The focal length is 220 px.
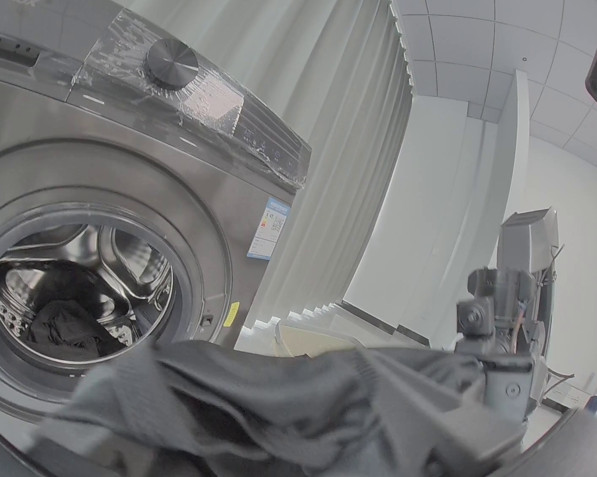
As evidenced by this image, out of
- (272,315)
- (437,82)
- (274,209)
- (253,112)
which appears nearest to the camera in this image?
(253,112)

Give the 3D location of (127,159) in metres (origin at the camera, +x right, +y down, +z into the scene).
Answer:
(-0.180, -0.087, 0.184)

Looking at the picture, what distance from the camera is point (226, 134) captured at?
254 millimetres

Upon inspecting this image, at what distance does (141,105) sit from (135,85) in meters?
0.023

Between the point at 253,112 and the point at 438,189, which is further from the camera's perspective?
the point at 438,189

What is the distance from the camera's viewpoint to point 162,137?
0.200m

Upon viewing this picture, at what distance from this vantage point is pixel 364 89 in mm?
1328

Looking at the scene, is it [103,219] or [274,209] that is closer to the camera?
[103,219]

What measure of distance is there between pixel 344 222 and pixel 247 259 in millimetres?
1467

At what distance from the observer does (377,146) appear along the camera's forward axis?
71.84 inches

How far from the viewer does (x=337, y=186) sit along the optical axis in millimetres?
1481

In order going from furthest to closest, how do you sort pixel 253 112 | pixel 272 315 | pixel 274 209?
pixel 272 315, pixel 274 209, pixel 253 112

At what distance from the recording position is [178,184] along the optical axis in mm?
239

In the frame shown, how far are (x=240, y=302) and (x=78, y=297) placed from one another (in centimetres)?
44.3

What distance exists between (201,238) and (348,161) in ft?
4.545

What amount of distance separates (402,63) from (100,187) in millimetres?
2771

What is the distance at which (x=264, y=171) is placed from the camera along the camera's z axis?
13.11 inches

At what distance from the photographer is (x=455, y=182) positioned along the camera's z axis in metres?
2.272

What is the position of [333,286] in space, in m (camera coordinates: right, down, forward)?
(0.355, 0.486, 2.185)

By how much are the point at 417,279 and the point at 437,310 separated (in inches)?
17.05

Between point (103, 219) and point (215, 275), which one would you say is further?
point (215, 275)

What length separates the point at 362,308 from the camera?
2562mm

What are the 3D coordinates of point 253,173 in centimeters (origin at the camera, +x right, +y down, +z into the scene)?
(-6.7, -9.9, 31.9)
